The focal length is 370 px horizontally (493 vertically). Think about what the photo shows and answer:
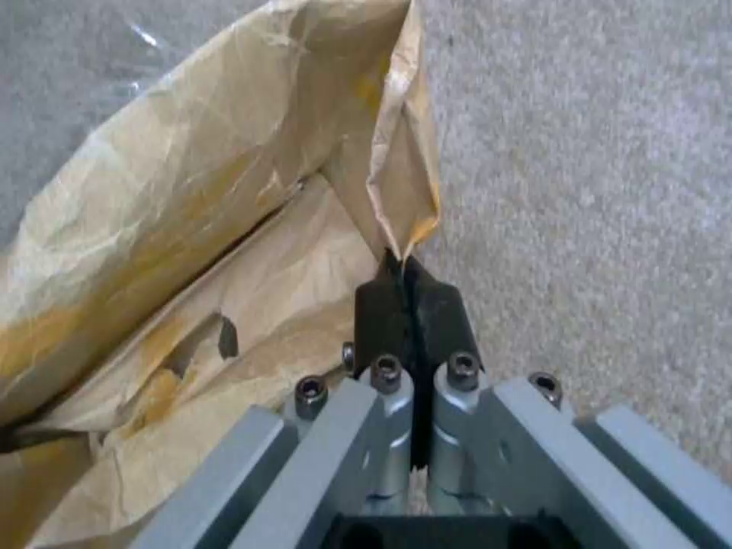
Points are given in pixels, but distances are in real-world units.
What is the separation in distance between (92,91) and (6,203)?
6.5cm

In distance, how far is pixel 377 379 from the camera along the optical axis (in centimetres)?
9.1

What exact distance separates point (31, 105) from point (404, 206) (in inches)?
9.10

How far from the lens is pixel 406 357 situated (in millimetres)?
99

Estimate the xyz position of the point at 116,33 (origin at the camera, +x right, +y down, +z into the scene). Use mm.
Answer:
(-160, -115, 235)

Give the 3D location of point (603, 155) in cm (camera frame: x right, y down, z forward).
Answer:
(13.1, -4.9, 20.5)

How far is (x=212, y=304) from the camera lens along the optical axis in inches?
6.47

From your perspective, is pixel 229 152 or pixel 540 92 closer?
pixel 229 152

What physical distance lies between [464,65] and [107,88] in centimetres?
21.5

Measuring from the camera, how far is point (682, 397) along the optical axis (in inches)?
6.43

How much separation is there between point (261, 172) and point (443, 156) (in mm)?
104

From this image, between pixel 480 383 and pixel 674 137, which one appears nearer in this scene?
pixel 480 383

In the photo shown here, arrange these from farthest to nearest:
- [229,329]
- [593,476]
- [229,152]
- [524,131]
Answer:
[524,131], [229,329], [229,152], [593,476]

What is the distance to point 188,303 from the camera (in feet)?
0.532

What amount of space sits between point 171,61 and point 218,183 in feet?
0.436

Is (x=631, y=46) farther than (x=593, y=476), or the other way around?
(x=631, y=46)

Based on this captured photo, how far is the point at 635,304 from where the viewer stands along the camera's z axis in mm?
178

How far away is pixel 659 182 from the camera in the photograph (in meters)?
0.199

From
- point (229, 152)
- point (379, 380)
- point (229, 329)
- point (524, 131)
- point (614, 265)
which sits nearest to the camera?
point (379, 380)

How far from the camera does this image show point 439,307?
114mm

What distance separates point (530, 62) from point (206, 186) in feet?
0.648

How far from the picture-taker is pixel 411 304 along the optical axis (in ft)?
0.389

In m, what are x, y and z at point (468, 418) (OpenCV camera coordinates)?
(0.024, 0.026, 0.089)
